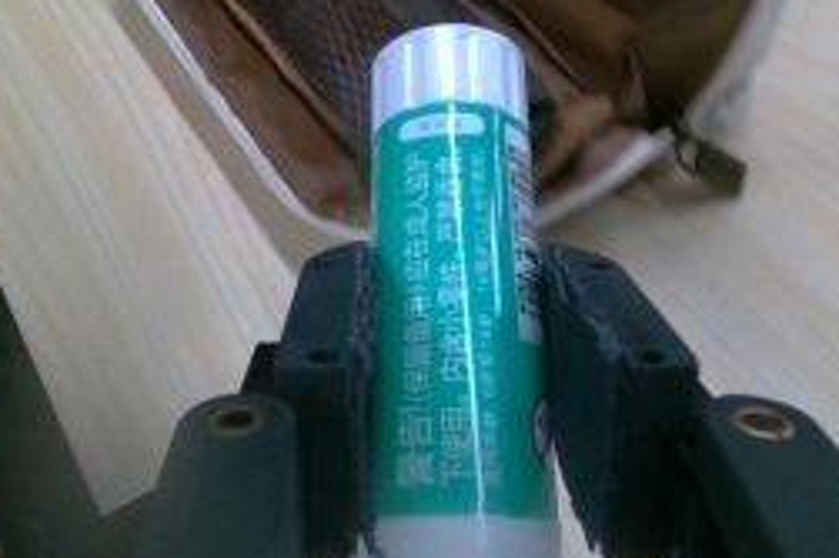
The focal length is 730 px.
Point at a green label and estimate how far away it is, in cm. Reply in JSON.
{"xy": [459, 409], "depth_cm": 8.7}
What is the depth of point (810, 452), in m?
0.07
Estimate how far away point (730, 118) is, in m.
0.21
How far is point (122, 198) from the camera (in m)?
0.22
